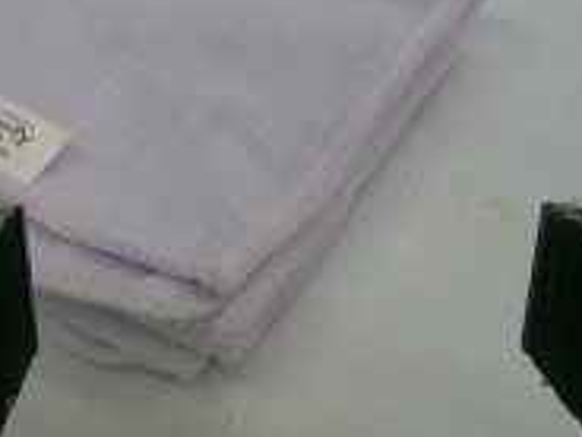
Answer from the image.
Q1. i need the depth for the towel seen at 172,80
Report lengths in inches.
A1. 7 in

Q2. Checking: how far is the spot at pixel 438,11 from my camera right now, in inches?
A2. 8 in

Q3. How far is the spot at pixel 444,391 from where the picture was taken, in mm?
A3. 159 mm

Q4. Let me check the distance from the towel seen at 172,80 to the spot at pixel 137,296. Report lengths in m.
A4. 0.07 m

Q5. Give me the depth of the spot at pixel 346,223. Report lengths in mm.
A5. 194 mm

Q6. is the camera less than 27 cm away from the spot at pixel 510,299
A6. yes

